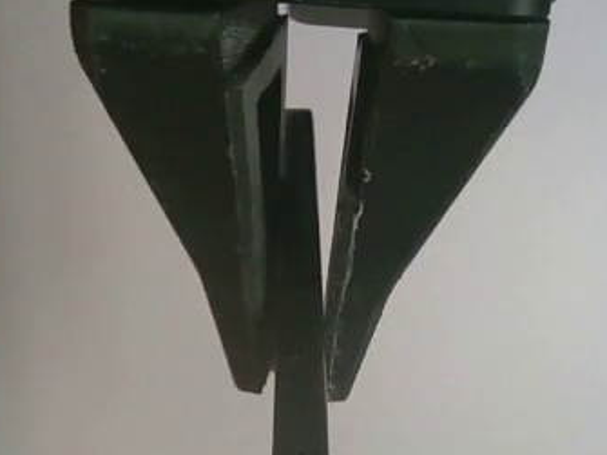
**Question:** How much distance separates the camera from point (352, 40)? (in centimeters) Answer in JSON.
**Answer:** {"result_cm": 52.9}

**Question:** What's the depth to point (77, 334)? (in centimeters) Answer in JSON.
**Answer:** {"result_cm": 53.0}

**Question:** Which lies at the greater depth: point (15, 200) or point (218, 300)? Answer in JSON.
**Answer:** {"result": "point (15, 200)"}

